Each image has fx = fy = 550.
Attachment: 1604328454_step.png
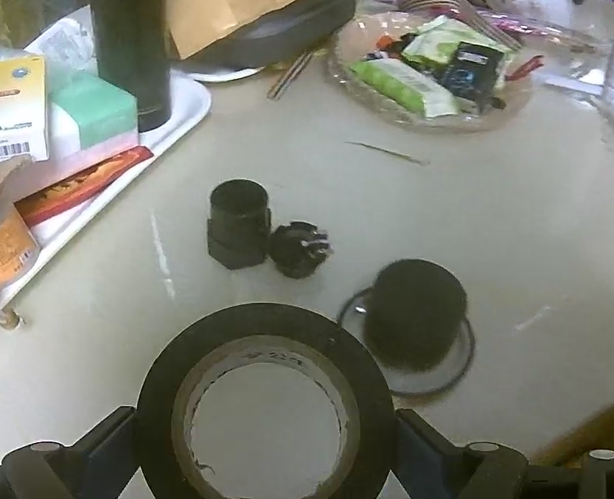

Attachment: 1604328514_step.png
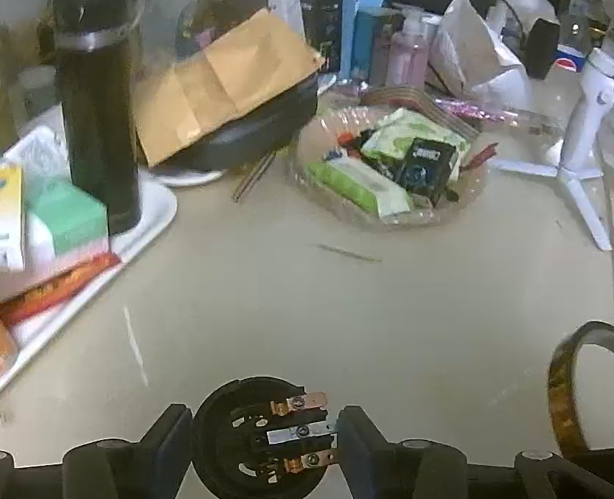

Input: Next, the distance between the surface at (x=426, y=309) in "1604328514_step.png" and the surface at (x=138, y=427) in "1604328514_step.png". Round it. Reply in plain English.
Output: 26 cm or so.
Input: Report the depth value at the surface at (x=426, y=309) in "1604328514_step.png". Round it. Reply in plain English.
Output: The camera is 46 cm from the surface at (x=426, y=309) in "1604328514_step.png".
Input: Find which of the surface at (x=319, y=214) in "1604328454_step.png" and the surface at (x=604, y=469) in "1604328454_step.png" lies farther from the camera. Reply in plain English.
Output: The surface at (x=319, y=214) in "1604328454_step.png", by depth.
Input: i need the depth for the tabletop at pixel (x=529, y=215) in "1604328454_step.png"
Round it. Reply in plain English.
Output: Looks like 44 cm.
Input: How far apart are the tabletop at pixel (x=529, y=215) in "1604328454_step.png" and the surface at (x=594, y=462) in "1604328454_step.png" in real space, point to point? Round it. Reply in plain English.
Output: 39 cm or so.
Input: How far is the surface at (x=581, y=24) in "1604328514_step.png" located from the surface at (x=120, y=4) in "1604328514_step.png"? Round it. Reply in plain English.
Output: I'd say 114 cm.
